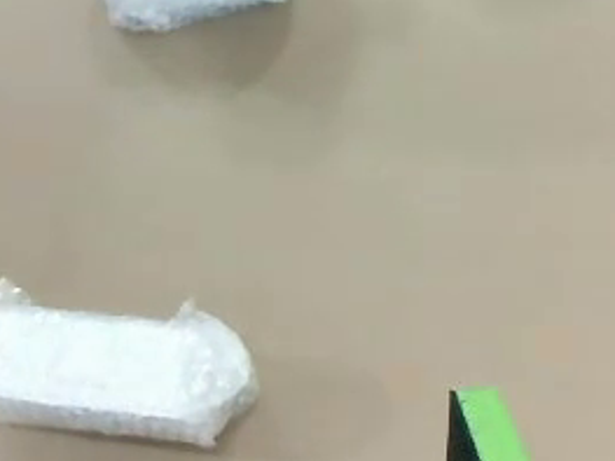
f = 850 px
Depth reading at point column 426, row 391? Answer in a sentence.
The picture puts point column 426, row 391 at a depth of 497 mm.
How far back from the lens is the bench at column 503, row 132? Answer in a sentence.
The bench at column 503, row 132 lies at roughly 565 mm from the camera.
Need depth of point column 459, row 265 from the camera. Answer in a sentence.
Point column 459, row 265 sits 529 mm from the camera.
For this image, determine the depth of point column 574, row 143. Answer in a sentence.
The camera's distance to point column 574, row 143 comes out to 558 mm.
